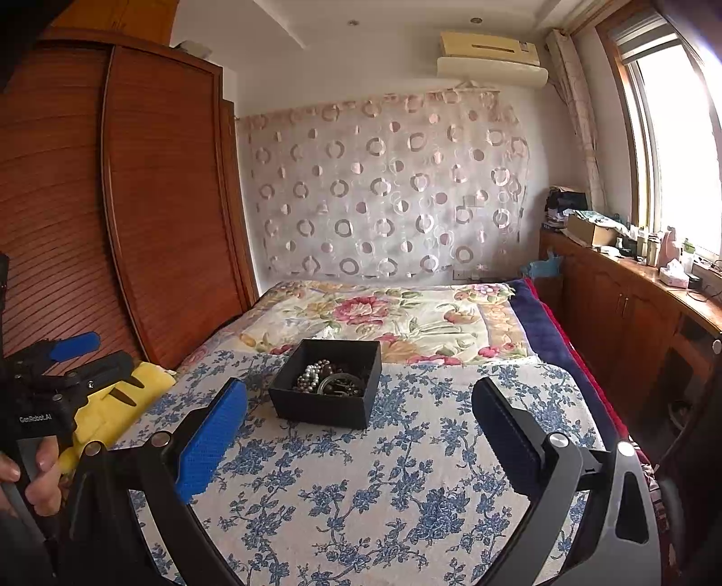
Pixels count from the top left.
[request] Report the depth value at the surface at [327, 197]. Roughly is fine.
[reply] 2.07 m
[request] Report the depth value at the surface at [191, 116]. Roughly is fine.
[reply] 0.90 m
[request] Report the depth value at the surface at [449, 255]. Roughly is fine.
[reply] 2.08 m
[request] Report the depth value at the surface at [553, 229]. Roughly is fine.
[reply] 1.68 m
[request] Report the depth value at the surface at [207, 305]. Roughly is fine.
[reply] 1.18 m
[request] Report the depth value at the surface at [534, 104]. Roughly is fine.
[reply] 1.44 m
